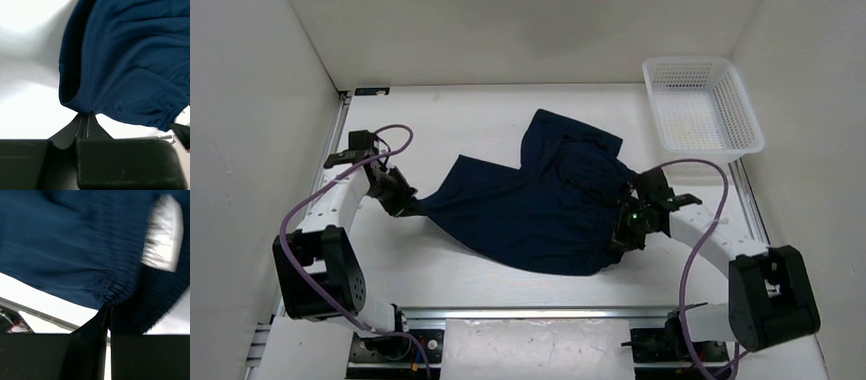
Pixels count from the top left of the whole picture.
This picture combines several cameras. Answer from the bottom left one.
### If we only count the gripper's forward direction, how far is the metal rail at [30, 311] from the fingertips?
approx. 0.127 m

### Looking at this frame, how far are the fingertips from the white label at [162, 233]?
approx. 0.079 m

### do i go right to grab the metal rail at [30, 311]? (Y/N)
N

